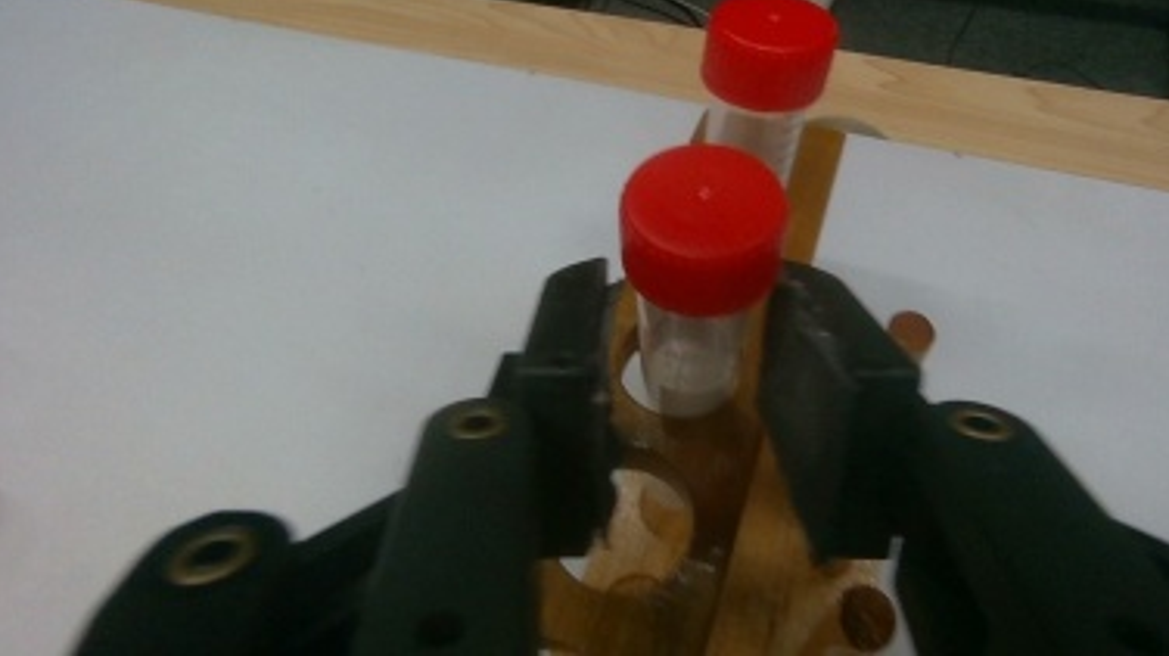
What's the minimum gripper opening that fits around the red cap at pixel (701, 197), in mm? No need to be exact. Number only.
16
